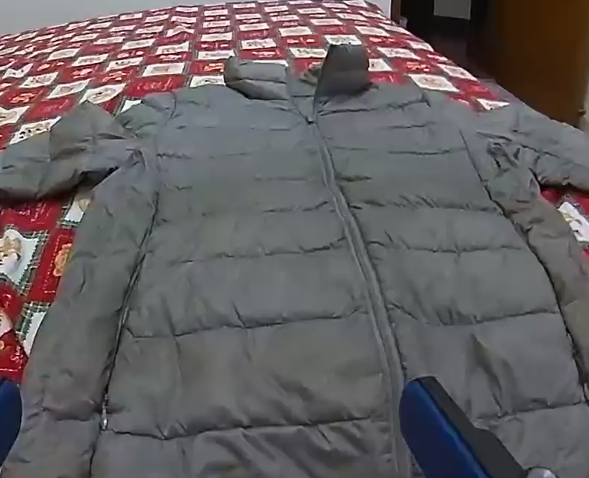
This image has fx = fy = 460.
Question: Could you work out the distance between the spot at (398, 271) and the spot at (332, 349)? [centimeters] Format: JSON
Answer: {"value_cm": 8.8}

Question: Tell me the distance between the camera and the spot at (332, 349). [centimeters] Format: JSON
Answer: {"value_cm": 27.8}

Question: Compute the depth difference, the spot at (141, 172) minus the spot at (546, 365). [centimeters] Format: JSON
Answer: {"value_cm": 16.0}

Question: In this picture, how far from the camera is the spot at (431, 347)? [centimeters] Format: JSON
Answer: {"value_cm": 28.5}

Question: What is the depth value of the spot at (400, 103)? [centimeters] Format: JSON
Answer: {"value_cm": 60.8}

